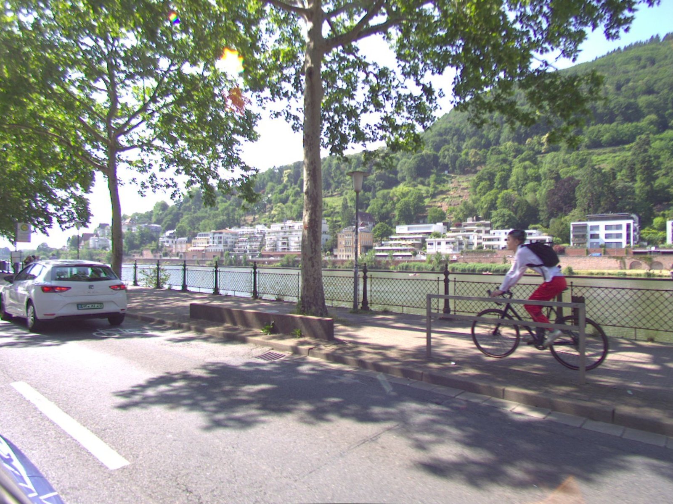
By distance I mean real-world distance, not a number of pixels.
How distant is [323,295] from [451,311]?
3.04 meters

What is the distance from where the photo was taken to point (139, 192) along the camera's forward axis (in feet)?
69.9

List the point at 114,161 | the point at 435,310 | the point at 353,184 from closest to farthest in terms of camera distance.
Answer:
the point at 435,310
the point at 353,184
the point at 114,161

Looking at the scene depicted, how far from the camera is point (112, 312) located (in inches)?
331

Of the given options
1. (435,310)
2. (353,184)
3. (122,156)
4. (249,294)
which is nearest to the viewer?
(435,310)

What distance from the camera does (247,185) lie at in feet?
70.0

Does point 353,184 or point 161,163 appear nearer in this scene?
point 353,184

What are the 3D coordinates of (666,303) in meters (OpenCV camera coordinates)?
(5.64, 0.85, 7.04)

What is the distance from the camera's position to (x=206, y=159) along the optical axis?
22056 millimetres

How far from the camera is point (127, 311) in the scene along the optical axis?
343 inches

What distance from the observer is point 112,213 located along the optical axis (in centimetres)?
1807

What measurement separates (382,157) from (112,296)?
29.5 ft

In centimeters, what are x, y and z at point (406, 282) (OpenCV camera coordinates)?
(178, 75, 1065)

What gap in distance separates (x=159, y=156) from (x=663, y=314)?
63.8ft

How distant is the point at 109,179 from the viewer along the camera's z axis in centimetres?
2070

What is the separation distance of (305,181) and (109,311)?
15.8 feet

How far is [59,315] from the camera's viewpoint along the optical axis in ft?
26.1

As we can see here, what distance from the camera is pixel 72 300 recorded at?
7.99 m

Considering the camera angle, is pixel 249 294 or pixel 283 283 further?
pixel 249 294

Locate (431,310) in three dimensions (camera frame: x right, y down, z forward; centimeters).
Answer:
(238, 142, 1043)

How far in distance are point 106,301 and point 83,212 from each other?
3335cm

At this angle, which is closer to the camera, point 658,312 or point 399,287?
point 658,312

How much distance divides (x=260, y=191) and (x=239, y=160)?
1.86 meters
